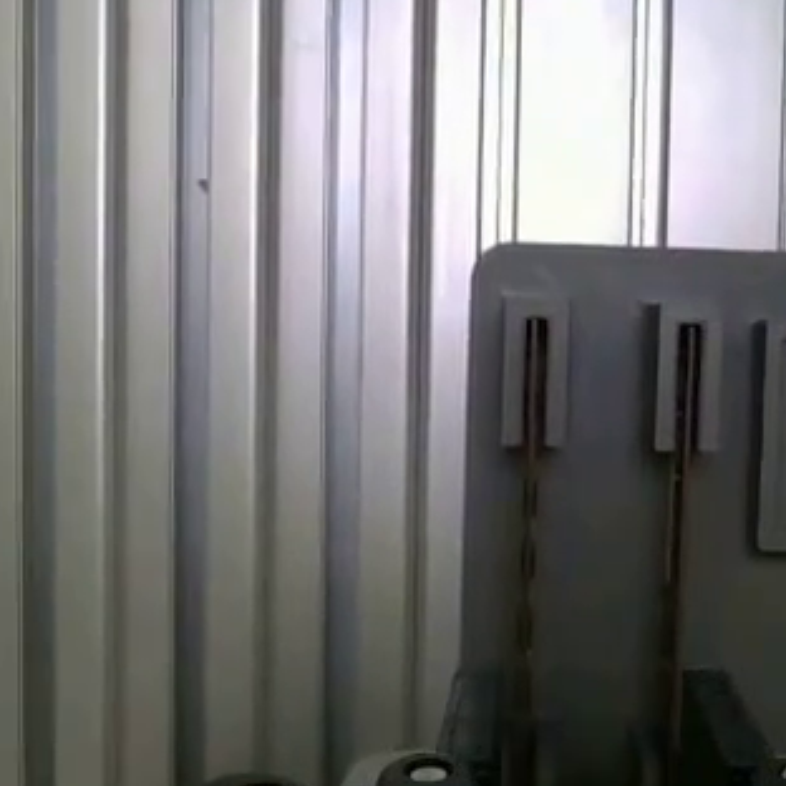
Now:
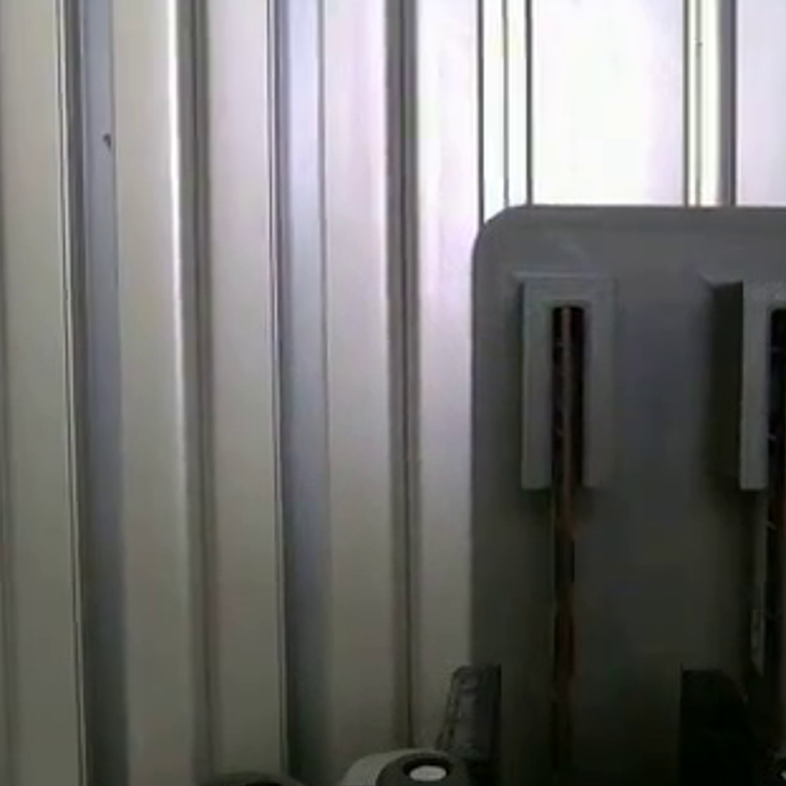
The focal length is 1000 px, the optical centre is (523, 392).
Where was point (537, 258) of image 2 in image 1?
[517, 281]
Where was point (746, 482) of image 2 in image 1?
[660, 445]
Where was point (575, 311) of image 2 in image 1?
[542, 321]
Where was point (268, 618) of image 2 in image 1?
[311, 540]
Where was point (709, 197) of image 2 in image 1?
[646, 238]
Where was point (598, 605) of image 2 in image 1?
[555, 535]
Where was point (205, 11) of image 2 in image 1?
[278, 90]
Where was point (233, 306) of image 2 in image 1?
[292, 308]
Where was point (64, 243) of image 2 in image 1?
[169, 258]
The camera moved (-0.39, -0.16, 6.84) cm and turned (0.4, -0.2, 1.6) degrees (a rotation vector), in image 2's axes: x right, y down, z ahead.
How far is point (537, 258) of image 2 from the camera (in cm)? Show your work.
Match in image 1: (517, 281)
Lens distortion: small
Without the rotation = (517, 281) rotated by (-0.4, 0.2, -1.6) degrees = (517, 288)
Parallax in y = 288 - 258 = 30 px
Pixels from centre = 288 - 392 = -104 px
Depth = (focal length * move down - pixels from centre * move ahead) / parallax = (1000 * (-0.16) - (-104) * 6.84) / 30 = (-160 - (-711.36)) / 30 = 551.36 / 30 = 18.4 cm
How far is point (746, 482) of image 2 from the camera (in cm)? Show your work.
Match in image 1: (660, 445)
Lens distortion: small
Without the rotation = (660, 445) rotated by (-0.4, 0.2, -1.6) degrees = (665, 448)
Parallax in x = 665 - 746 = -81 px
Pixels from centre = 665 - 523 = 142 px
Depth = (focal length * move right - pixels from centre * move ahead) / parallax = (1000 * (-0.39) - 142 * 6.84) / (-81) = (-390 - 971.28) / (-81) = -1361.28 / (-81) = 16.8 cm
